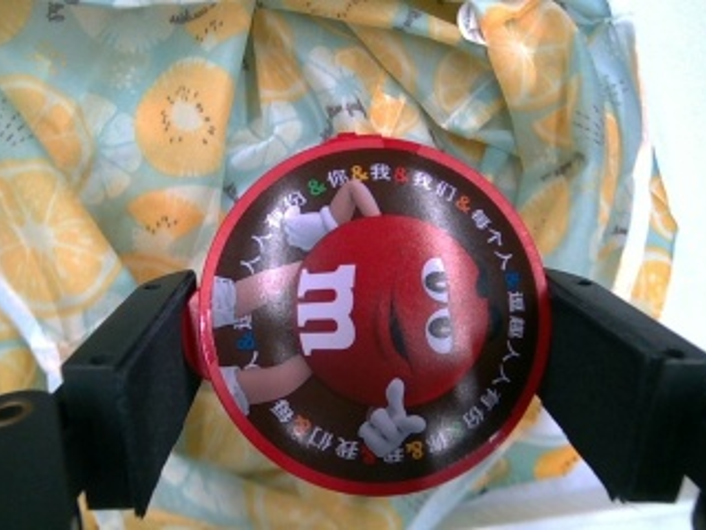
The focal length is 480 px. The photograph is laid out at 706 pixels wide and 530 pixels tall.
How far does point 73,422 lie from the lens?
0.064m

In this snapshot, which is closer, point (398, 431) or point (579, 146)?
point (398, 431)

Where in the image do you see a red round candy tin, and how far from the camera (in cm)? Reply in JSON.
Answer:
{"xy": [369, 310], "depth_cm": 8.5}

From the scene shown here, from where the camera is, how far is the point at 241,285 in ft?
0.273

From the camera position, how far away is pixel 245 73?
20.2 centimetres

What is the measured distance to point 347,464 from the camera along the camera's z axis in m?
0.085

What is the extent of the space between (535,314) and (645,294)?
145 millimetres

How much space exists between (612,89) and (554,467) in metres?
0.156

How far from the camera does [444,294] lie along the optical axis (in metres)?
0.087

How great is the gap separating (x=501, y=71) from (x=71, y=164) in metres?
0.176

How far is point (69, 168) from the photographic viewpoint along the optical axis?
0.180 metres

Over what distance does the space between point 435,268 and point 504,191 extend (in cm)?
15.5

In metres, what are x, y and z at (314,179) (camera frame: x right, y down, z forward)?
(-0.007, -0.015, 0.084)

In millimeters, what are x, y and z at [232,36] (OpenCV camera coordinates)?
(-46, -87, 179)

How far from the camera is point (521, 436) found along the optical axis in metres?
0.191

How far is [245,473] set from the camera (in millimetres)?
141

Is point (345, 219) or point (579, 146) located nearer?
point (345, 219)

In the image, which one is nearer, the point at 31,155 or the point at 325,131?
the point at 31,155
